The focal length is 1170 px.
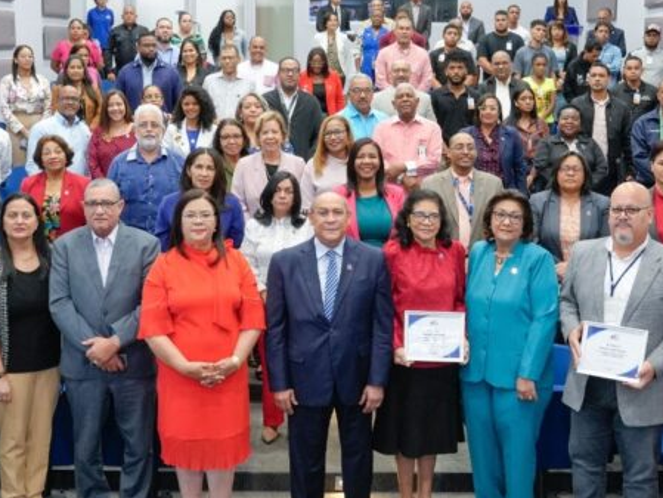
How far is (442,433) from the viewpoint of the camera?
188 inches

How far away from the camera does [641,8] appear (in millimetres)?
12579

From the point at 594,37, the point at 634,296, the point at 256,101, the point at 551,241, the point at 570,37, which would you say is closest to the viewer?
the point at 634,296

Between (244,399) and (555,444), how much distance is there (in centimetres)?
149

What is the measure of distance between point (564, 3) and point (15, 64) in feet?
21.4

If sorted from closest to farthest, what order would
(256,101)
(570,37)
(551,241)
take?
(551,241)
(256,101)
(570,37)

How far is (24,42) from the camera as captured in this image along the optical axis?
1285 cm

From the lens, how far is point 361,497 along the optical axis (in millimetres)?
4898

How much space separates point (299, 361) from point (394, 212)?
137cm

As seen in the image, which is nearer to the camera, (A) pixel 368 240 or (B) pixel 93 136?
(A) pixel 368 240

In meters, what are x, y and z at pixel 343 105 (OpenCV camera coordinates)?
(0.09, -1.14, 9.39)

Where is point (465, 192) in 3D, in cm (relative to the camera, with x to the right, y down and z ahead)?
(70, -29, 608)

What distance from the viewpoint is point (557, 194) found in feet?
18.9

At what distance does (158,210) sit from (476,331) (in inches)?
83.3

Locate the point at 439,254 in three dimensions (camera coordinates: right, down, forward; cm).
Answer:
(44, 2, 475)

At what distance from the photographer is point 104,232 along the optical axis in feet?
15.5

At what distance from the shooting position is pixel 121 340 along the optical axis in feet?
15.2

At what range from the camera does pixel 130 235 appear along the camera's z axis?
475 cm

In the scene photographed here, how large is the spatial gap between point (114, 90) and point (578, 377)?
13.1 ft

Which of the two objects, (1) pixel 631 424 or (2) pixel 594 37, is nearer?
(1) pixel 631 424

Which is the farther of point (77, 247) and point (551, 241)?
point (551, 241)

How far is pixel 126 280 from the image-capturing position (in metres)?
4.71

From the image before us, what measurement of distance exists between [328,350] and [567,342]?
1031 millimetres
